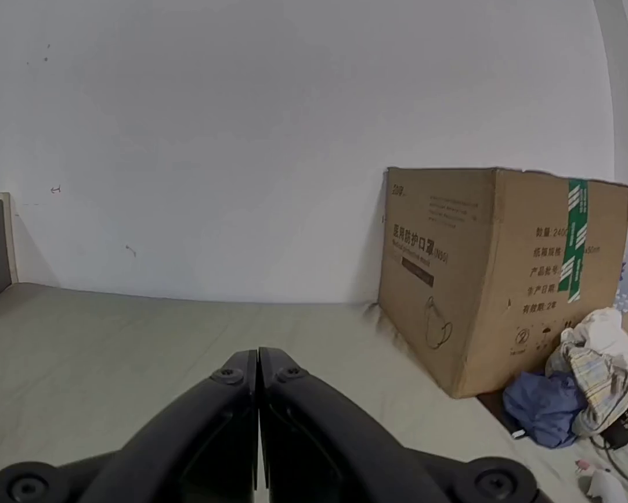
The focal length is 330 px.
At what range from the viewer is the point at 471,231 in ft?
2.128

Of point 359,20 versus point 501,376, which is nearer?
point 501,376

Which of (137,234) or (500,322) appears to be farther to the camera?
(137,234)

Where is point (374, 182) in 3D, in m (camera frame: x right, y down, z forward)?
(0.218, -0.242, 1.151)

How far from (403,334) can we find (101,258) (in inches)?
43.23

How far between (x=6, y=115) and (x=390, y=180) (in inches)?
62.46

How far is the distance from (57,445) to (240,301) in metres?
0.835

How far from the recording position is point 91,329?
806 millimetres

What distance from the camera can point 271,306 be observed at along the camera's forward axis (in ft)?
3.725

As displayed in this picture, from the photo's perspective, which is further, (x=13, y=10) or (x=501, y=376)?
(x=13, y=10)

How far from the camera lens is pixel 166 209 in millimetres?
1071

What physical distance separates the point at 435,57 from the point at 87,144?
1360 millimetres

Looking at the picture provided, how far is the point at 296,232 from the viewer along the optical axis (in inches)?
45.44

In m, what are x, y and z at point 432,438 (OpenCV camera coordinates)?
(0.231, 0.353, 0.546)

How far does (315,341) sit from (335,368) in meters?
0.143

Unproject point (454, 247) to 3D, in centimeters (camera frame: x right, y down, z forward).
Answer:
(32.1, -0.3, 71.9)

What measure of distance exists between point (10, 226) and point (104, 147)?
0.582 metres

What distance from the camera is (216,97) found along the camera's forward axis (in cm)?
100.4

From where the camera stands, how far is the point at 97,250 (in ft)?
3.498

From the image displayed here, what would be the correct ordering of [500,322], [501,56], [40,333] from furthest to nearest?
1. [501,56]
2. [40,333]
3. [500,322]

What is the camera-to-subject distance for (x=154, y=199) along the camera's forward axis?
1056 millimetres

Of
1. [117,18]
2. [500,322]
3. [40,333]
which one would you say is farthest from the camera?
[117,18]

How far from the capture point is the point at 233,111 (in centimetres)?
102.4
